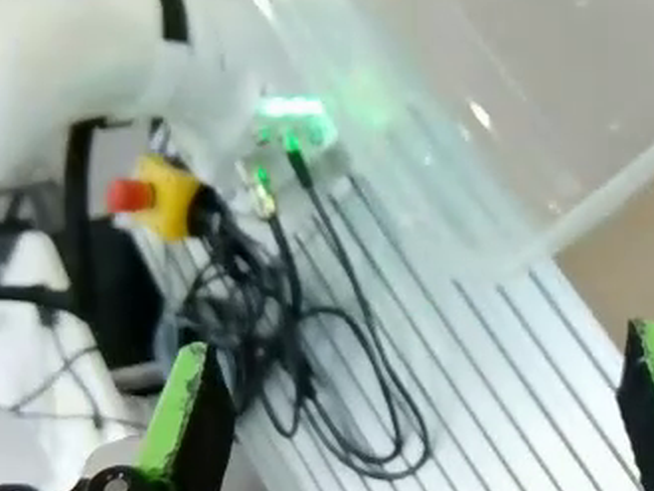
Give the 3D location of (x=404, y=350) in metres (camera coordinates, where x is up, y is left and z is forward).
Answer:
(-0.092, -0.066, 0.621)

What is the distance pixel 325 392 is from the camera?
0.690 m

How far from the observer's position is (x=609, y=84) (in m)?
0.340

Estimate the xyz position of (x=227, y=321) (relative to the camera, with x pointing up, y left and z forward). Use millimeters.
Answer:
(-77, 102, 733)

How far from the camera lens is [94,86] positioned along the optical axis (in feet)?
1.541

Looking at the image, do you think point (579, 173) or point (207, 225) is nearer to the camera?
point (579, 173)

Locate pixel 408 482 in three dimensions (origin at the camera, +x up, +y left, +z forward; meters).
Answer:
(-0.217, -0.071, 0.637)

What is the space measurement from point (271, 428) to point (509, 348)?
0.984ft

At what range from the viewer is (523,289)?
539mm

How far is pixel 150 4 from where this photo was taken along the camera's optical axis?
499 millimetres

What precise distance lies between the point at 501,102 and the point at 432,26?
67 millimetres

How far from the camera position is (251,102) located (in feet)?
1.894

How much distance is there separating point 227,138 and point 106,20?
165 mm

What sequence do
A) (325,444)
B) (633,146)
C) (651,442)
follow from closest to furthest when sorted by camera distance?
(651,442) → (633,146) → (325,444)

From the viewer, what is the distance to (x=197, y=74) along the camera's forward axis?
0.538m

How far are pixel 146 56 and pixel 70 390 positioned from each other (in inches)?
18.54

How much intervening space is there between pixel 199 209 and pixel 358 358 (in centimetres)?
23.6

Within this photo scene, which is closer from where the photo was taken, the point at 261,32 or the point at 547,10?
the point at 547,10

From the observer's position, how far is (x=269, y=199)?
635 millimetres

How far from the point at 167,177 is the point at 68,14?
308 mm

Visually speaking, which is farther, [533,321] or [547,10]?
[533,321]

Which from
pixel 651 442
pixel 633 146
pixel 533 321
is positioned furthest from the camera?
pixel 533 321

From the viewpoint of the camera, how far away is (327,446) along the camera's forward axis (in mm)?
692
